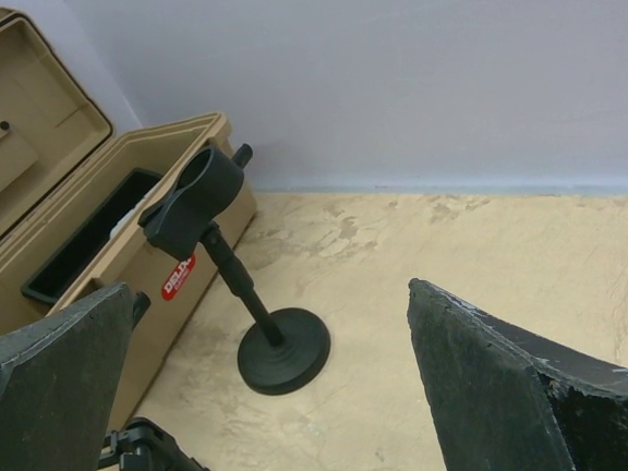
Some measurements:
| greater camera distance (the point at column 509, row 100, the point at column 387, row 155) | point at column 387, row 155 |
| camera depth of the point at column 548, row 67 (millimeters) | 513 |
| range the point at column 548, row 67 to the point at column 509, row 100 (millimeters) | 54 |
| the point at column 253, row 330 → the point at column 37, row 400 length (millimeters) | 481 |
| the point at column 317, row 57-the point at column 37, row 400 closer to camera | point at column 37, row 400 |
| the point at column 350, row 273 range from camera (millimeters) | 599 |
